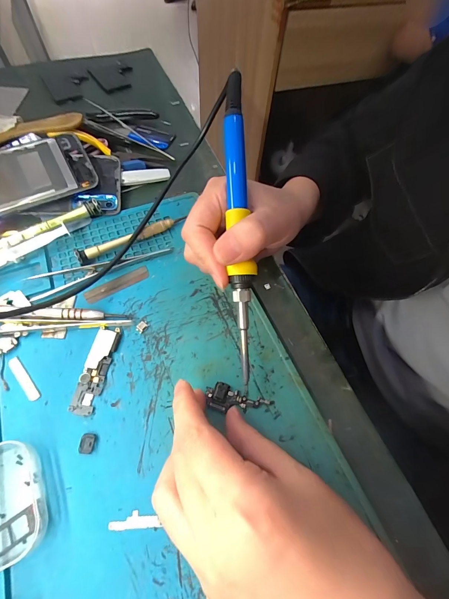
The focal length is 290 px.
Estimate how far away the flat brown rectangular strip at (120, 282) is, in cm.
25.1
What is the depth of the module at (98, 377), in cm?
21.5
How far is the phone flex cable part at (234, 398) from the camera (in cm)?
21.0
